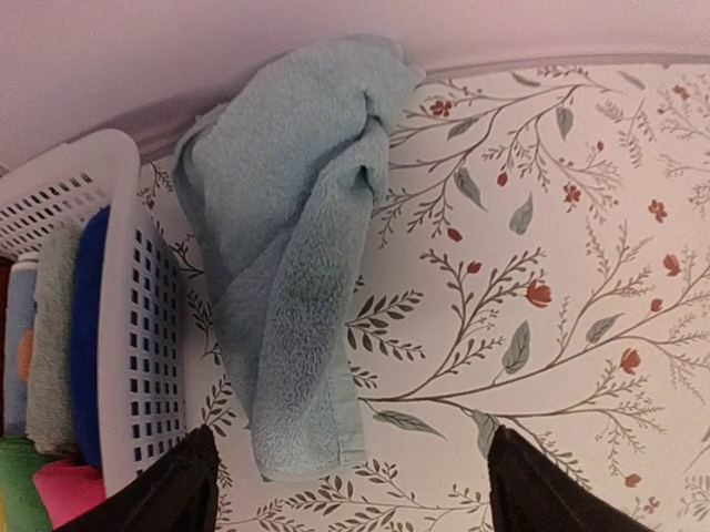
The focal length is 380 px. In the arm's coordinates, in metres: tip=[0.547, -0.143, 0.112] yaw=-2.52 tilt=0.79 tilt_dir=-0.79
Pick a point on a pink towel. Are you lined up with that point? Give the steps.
Pink towel: at (70, 488)
Spot straight below the gripper: (384, 418)
Gap right in the picture ≈ -0.151 m
Gap up in the picture ≈ -0.048 m
Picture right, in the arm's axes = (cos(yaw), sin(yaw)) = (cos(-2.52), sin(-2.52)) = (-0.813, -0.582)
Picture up, in the arm's axes = (-sin(yaw), cos(yaw)) = (0.582, -0.813)
Move = gap right × picture right + gap up × picture up = -0.151 × (-0.813, -0.582) + (-0.048) × (0.582, -0.813) = (0.095, 0.127) m
Goal = tip + move = (0.547, -0.143) + (0.095, 0.127) = (0.642, -0.016) m
Length of the move = √(0.095² + 0.127²) = 0.159 m
Lined up (within 0.02 m)? 0.159 ≥ 0.02, so no
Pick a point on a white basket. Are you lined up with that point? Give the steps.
White basket: at (87, 174)
Spot straight below the gripper: (384, 418)
Gap right in the picture ≈ -0.152 m
Gap up in the picture ≈ 0.120 m
Picture right, in the arm's axes = (cos(yaw), sin(yaw)) = (cos(-2.52), sin(-2.52)) = (-0.813, -0.582)
Picture up, in the arm's axes = (-sin(yaw), cos(yaw)) = (0.582, -0.813)
Move = gap right × picture right + gap up × picture up = -0.152 × (-0.813, -0.582) + 0.120 × (0.582, -0.813) = (0.193, -0.009) m
Goal = tip + move = (0.547, -0.143) + (0.193, -0.009) = (0.740, -0.152) m
Length of the move = √(0.193² + (-0.009)²) = 0.193 m
Lined up (within 0.02 m)? 0.193 ≥ 0.02, so no
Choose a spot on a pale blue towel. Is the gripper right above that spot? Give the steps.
Pale blue towel: at (282, 176)
Spot straight below the gripper: (384, 418)
Gap right in the picture ≈ -0.042 m
Gap up in the picture ≈ 0.115 m
Picture right, in the arm's axes = (cos(yaw), sin(yaw)) = (cos(-2.52), sin(-2.52)) = (-0.813, -0.582)
Picture up, in the arm's axes = (-sin(yaw), cos(yaw)) = (0.582, -0.813)
Move = gap right × picture right + gap up × picture up = -0.042 × (-0.813, -0.582) + 0.115 × (0.582, -0.813) = (0.101, -0.069) m
Goal = tip + move = (0.547, -0.143) + (0.101, -0.069) = (0.648, -0.212) m
Length of the move = √(0.101² + (-0.069)²) = 0.122 m
Lined up (within 0.02 m)? 0.122 ≥ 0.02, so no
